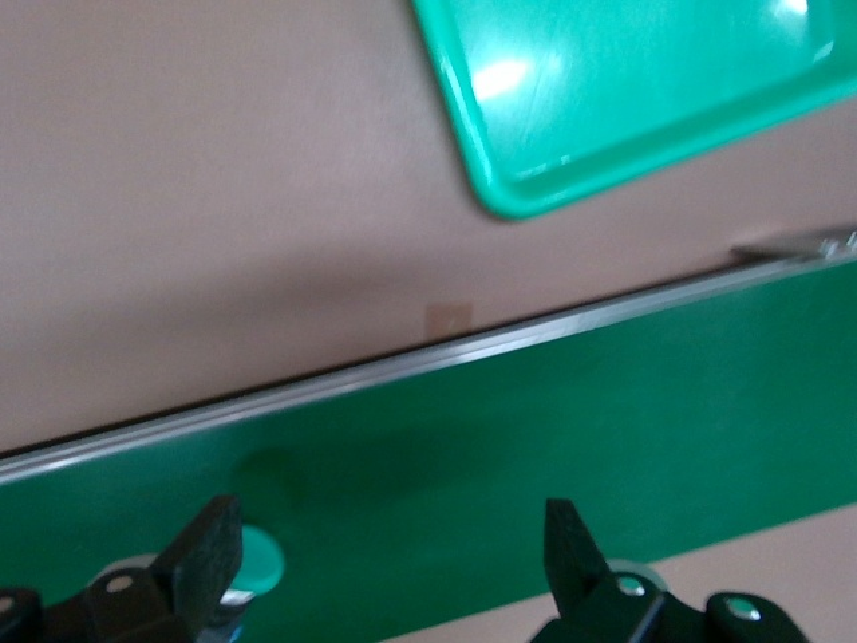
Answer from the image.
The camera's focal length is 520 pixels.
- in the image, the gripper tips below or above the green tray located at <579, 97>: below
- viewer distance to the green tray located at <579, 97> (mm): 295
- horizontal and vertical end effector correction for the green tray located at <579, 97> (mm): right: 97, up: 173
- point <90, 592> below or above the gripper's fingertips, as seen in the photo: below
